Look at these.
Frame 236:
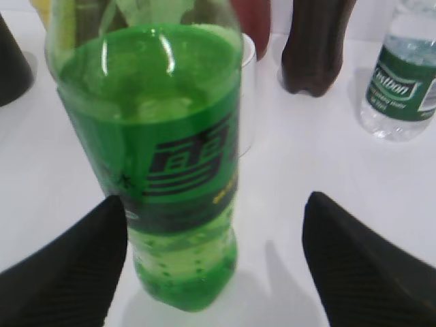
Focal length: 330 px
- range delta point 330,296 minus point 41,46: -25 cm
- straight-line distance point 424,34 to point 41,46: 35 cm
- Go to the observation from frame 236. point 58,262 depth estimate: 8 cm
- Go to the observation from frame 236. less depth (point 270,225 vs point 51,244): point 51,244
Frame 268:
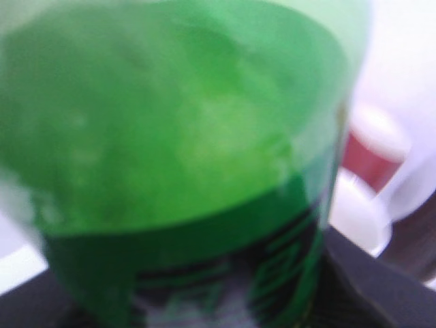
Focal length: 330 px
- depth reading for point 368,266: 8 cm
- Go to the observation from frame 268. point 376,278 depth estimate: 7 cm
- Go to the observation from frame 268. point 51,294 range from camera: 7 cm
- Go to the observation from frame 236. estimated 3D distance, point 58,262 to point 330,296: 8 cm
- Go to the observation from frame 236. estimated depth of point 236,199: 21 cm
